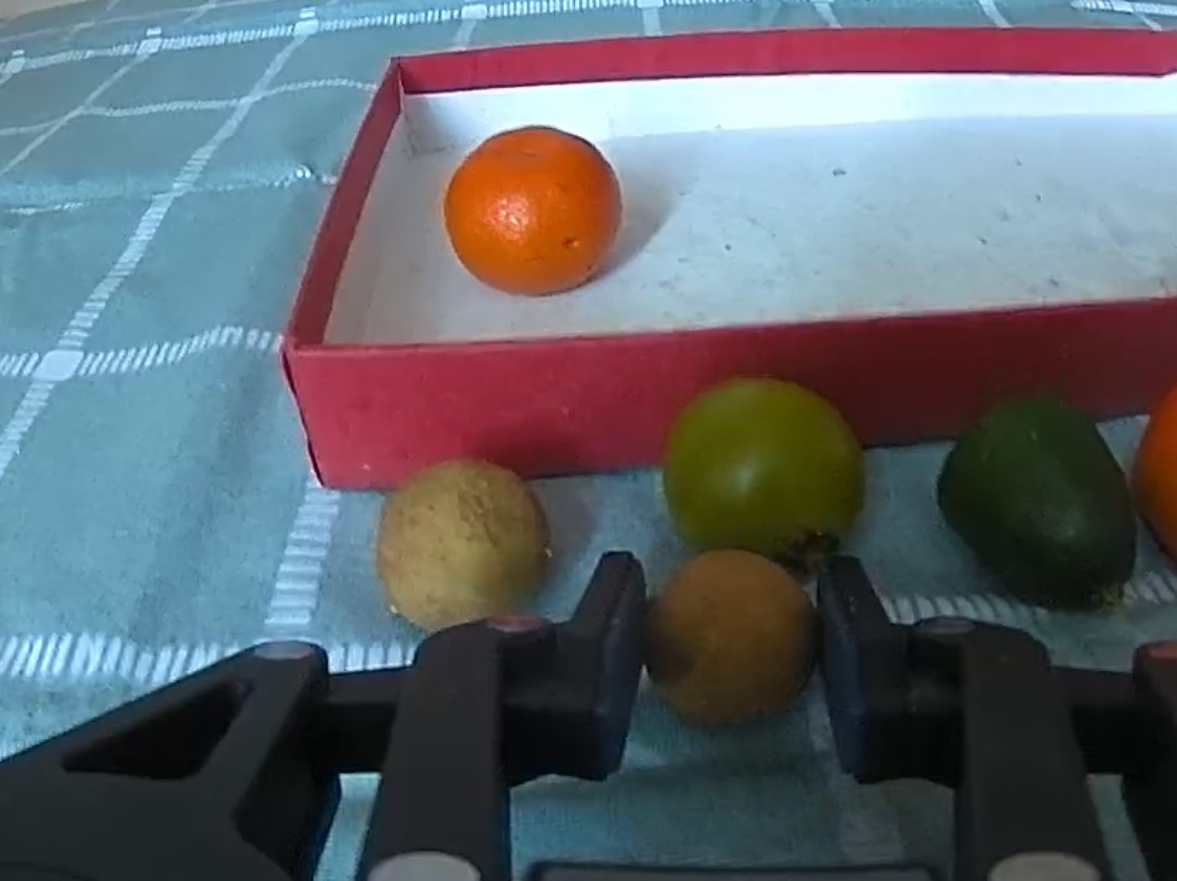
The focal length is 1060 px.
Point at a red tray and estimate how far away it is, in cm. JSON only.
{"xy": [907, 400], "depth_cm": 20.5}
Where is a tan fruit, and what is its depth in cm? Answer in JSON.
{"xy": [463, 538], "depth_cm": 16.1}
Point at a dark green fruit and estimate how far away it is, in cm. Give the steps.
Position in the image: (1038, 502)
Edge pixels: (978, 565), (1113, 456)
Size in pixels = √((1113 − 978)² + (565 − 456)²) = 174 px
True size ≈ 3.0 cm
Distance = focal length × true size / size in pixels = 1060 × 3.0 / 174 = 18.3 cm
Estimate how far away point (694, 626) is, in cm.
13.6
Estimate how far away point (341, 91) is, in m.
0.412
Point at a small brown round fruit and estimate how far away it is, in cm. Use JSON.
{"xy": [730, 644], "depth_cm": 13.5}
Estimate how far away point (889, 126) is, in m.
0.366
